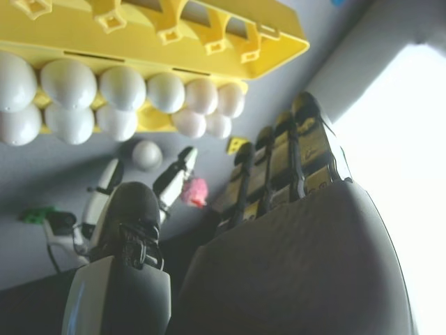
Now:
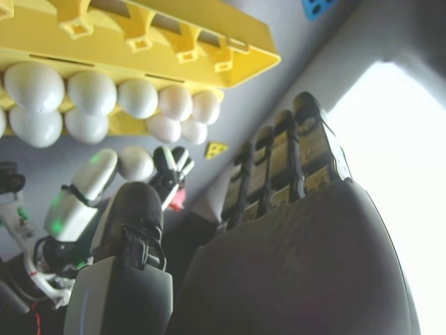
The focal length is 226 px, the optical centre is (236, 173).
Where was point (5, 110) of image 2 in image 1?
[40, 109]
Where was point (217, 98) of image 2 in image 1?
[242, 90]
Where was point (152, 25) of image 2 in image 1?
[182, 17]
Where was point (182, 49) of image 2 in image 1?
[210, 39]
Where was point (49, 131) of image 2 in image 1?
[82, 128]
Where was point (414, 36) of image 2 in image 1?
out of view
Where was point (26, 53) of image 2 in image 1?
[61, 50]
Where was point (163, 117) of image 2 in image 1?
[189, 111]
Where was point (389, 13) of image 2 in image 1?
out of view
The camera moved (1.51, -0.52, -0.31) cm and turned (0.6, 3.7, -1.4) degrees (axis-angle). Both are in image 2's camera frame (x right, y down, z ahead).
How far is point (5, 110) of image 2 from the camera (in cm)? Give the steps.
In image 1: (40, 109)
Lens distortion: too large to triangulate
Depth ≈ 18.6 cm
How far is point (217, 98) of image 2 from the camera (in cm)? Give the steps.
In image 1: (242, 90)
Lens distortion: small
With the camera's turn undone = (242, 90) rotated by (-0.6, -3.7, 1.4) degrees = (229, 93)
Disparity in x = 229 - 217 = 12 px
Pixels from centre = 229 - 236 = -7 px
Depth = (focal length * move right - pixels from centre * move ahead) / disparity = (226 * 1.51 - (-7) * (-0.31)) / 12 = (341.26 - 2.17) / 12 = 339.09 / 12 = 28.3 cm
